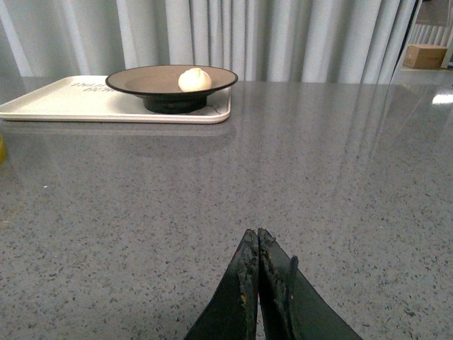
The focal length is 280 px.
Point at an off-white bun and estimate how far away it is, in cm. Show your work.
Location: (194, 79)
Endpoints: (178, 81), (209, 77)
Size in pixels = sqrt((209 - 178)^2 + (81 - 77)^2) = 31 px
True size ≈ 5.3 cm
Distance = focal length * true size / size in pixels = 280 * 5.3 / 31 = 47.9 cm
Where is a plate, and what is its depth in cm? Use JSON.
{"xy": [151, 83], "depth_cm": 53.2}
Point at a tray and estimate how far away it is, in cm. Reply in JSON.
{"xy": [79, 98], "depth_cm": 54.2}
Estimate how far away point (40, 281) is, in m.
0.18
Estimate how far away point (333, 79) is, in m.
0.71
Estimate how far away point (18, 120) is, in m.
0.44
